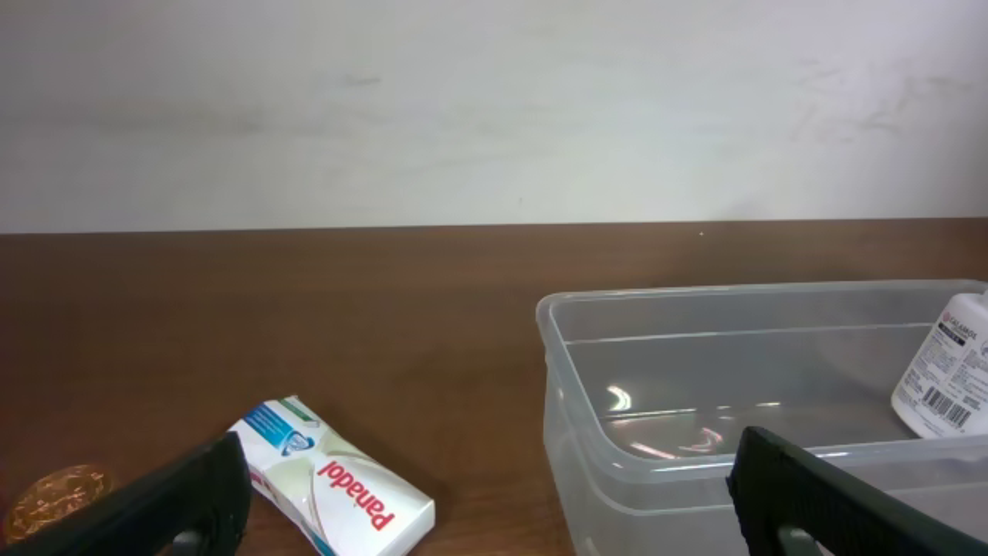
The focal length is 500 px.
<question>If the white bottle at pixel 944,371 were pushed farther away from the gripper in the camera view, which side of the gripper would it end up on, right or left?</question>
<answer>right</answer>
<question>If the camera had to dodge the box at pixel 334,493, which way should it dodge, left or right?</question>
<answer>right</answer>
